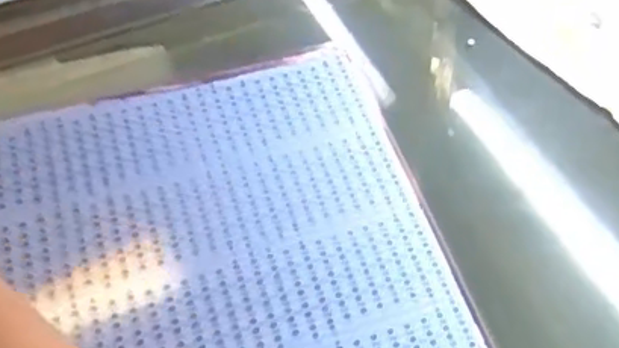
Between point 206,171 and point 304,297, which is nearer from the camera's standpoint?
point 304,297

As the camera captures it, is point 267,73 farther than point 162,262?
Yes

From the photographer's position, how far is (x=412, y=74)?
29.22 inches

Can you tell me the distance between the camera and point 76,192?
0.552m

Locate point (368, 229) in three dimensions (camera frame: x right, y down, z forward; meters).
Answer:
(0.037, 0.034, 0.527)

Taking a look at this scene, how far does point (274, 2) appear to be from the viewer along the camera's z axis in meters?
0.670

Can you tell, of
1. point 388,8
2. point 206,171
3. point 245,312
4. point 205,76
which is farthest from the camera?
point 388,8

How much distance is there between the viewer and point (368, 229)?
52.7 cm

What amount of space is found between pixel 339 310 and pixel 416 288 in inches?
1.86

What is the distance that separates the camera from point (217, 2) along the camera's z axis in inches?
26.44

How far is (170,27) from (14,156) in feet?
0.500

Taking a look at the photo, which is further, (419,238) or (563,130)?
(563,130)

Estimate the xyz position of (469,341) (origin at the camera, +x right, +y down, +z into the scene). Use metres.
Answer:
(0.091, 0.096, 0.476)

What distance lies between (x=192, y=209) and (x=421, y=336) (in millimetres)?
165

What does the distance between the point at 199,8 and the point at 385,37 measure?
153mm

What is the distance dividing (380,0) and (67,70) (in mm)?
240

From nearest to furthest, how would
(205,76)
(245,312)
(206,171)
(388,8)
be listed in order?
(245,312)
(206,171)
(205,76)
(388,8)

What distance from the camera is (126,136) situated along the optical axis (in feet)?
1.903

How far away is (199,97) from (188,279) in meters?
0.146

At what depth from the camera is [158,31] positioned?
65.5 cm

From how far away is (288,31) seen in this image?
0.653 m

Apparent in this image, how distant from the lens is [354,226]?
0.529 m

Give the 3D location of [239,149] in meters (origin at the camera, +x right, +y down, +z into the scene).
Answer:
(-0.045, -0.017, 0.574)
